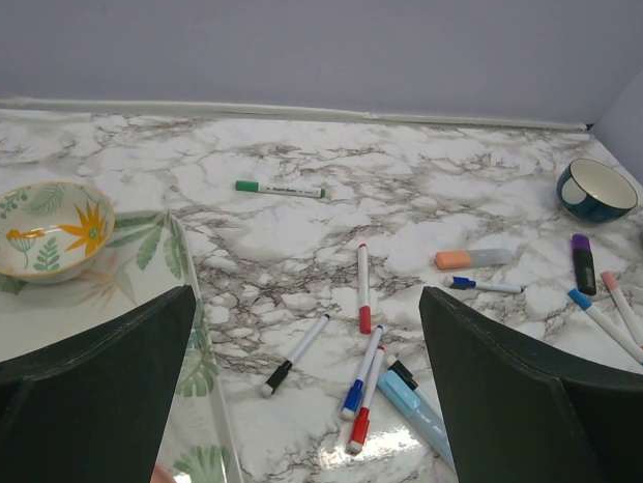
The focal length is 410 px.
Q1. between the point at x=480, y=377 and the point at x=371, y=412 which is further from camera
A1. The point at x=371, y=412.

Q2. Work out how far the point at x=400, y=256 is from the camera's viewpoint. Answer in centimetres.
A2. 53.5 cm.

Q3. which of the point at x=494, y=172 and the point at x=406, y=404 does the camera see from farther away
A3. The point at x=494, y=172.

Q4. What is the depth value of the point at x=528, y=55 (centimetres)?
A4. 73.1 cm.

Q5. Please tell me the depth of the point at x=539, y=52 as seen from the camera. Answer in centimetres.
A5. 73.3 cm.

